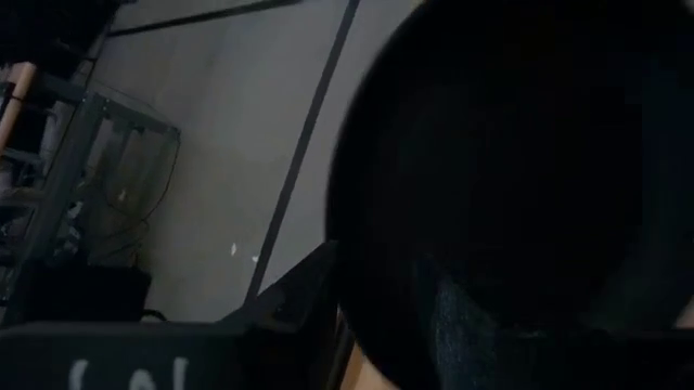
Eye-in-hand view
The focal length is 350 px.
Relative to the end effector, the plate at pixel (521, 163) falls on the right.
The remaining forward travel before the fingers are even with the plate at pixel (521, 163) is 0.054 metres.
